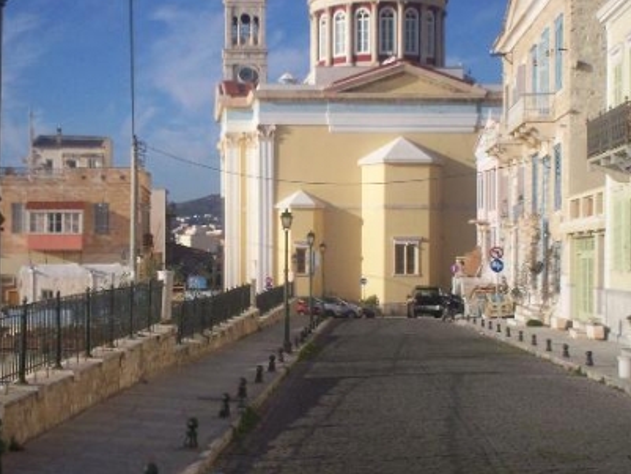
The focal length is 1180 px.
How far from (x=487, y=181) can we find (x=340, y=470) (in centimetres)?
4123

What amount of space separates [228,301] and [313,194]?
29.7m

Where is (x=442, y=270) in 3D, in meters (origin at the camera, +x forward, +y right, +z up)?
(61.14, 6.55, -1.71)

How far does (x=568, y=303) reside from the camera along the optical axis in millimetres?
34608

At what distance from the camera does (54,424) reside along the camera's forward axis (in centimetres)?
1316

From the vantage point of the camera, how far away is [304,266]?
5936 cm

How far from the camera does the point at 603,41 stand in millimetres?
33007

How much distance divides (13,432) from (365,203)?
50786 millimetres

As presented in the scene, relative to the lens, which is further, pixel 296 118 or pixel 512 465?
pixel 296 118

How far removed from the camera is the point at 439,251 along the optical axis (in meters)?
61.2

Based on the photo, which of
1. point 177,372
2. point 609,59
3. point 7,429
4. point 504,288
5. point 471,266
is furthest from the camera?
point 471,266

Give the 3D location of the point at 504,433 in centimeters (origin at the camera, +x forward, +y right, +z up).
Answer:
(1381, 219, -229)

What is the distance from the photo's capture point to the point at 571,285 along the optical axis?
113ft

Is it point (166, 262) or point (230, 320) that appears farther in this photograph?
point (166, 262)

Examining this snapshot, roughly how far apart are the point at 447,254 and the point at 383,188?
5.03 meters

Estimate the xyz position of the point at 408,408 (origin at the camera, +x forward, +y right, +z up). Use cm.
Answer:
(1654, 129, -240)

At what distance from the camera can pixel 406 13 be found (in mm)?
65544

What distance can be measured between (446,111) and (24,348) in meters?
51.5

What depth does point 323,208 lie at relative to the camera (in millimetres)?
61018

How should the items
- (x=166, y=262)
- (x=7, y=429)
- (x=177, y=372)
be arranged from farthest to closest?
(x=166, y=262) → (x=177, y=372) → (x=7, y=429)

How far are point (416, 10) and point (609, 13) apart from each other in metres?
38.6

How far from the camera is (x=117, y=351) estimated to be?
17125 millimetres

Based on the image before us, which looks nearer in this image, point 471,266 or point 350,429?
point 350,429
